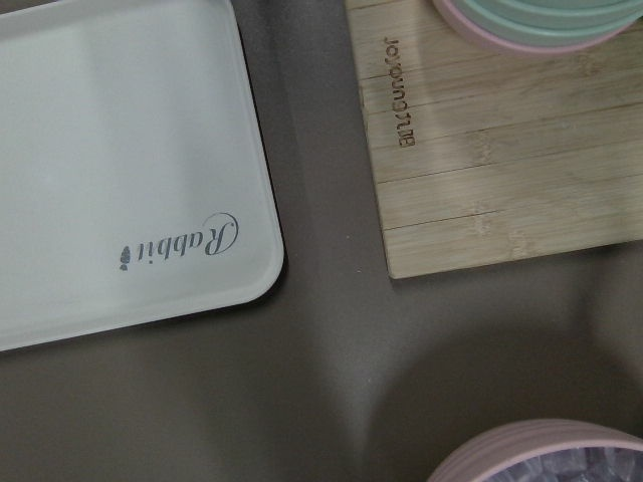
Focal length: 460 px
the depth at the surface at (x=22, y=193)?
32.8 cm.

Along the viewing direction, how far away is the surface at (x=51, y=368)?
33.4 cm.

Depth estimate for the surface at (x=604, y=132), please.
29.3 cm.

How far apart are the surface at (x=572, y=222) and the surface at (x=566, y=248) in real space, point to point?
1.7 cm.

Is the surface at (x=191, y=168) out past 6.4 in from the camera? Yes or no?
Yes.

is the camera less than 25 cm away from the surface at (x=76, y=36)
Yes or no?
No.

